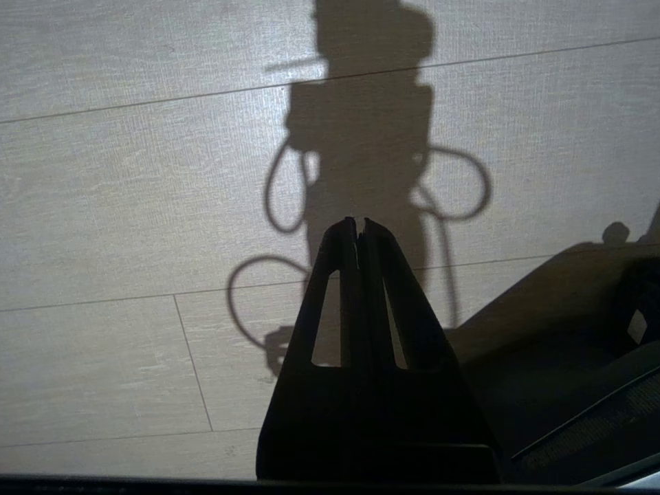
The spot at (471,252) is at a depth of 46.1 centimeters.
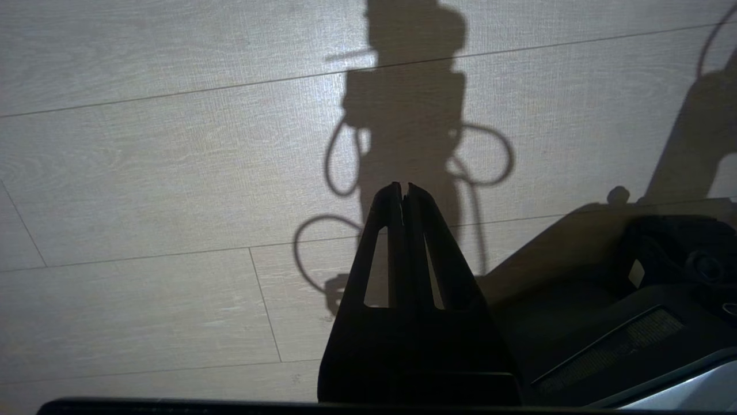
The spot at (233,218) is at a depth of 46.8 centimeters.
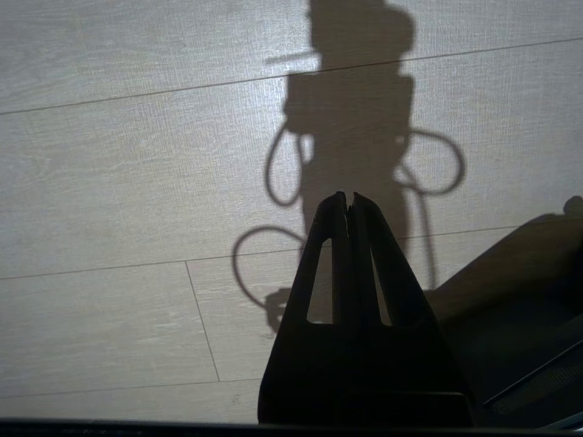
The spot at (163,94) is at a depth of 41.9 centimeters.
